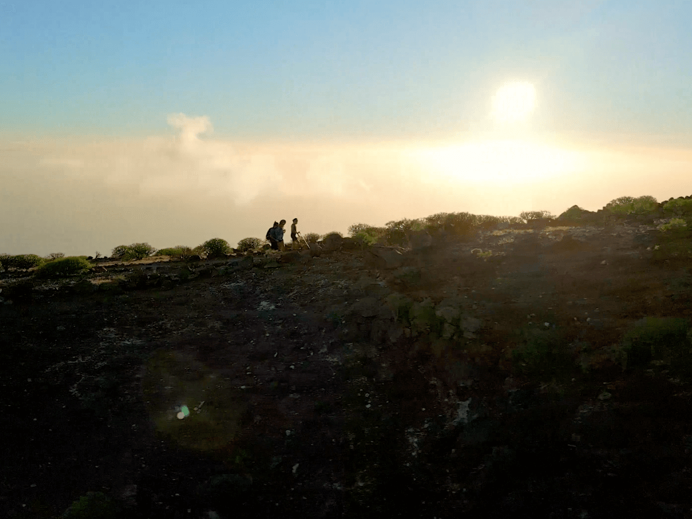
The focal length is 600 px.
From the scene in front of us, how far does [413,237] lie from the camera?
64.2 feet

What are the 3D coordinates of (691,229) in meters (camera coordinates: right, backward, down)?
(10.37, -17.98, -0.91)

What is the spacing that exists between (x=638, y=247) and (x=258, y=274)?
454 inches

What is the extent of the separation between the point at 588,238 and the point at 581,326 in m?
6.60

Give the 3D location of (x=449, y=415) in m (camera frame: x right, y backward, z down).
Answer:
(2.03, -11.80, 3.08)

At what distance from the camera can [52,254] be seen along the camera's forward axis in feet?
91.2

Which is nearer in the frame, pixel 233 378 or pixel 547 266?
pixel 233 378

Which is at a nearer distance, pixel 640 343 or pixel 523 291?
pixel 640 343

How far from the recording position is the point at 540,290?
15.1 m

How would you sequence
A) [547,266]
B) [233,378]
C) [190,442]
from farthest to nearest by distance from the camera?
[547,266] > [233,378] > [190,442]

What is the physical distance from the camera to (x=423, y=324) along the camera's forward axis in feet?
46.3

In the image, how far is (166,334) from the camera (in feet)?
52.2

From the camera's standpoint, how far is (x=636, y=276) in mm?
15068

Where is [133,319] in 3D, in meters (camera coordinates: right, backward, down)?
(-5.99, -16.80, 1.69)

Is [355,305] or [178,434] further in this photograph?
[355,305]

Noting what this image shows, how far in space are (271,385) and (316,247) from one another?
8967 millimetres

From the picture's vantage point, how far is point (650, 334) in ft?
39.4

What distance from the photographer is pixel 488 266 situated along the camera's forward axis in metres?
17.2

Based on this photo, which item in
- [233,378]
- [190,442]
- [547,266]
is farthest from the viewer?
[547,266]

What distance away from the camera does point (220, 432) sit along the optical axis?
1180 cm

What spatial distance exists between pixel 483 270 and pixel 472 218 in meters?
6.30

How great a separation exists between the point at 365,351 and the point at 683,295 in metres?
7.27

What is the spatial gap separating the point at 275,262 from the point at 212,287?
101 inches
